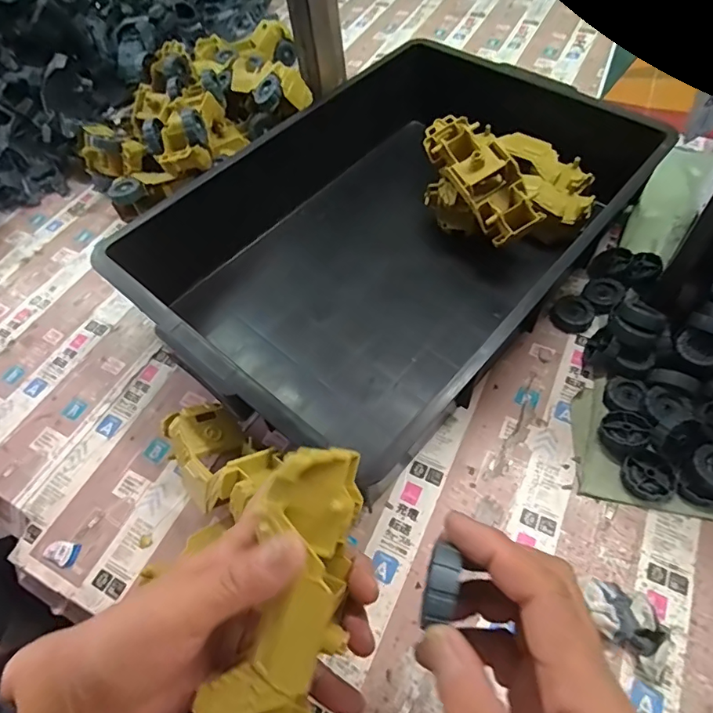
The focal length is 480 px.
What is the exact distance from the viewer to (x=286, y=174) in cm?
57.7

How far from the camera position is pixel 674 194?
0.574 metres

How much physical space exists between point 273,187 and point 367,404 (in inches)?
11.67

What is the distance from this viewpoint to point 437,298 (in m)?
0.518

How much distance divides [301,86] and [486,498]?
0.519 metres

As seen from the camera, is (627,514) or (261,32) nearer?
(627,514)

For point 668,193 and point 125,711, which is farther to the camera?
point 668,193

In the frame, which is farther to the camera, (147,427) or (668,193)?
(668,193)

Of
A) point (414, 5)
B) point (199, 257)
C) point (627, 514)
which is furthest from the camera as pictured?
point (414, 5)

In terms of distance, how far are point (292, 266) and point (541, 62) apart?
0.559 metres

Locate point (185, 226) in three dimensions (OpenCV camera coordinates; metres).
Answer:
(-0.193, -0.147, 0.546)

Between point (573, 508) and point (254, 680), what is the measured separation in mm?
283

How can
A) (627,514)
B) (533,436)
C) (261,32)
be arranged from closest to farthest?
1. (627,514)
2. (533,436)
3. (261,32)

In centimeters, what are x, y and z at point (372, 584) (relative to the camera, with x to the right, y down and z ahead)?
(0.9, 12.1, 25.8)

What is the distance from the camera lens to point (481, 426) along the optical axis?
43.5 centimetres

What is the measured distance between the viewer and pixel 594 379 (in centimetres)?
45.4

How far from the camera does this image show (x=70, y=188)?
0.697 m

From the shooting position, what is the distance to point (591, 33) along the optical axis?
802mm

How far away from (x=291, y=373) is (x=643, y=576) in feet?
1.102

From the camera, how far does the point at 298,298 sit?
0.524 m

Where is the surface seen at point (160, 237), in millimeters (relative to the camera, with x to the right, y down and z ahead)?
(-217, -132, 535)

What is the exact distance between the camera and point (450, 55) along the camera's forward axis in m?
0.613

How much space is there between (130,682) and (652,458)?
39.4cm
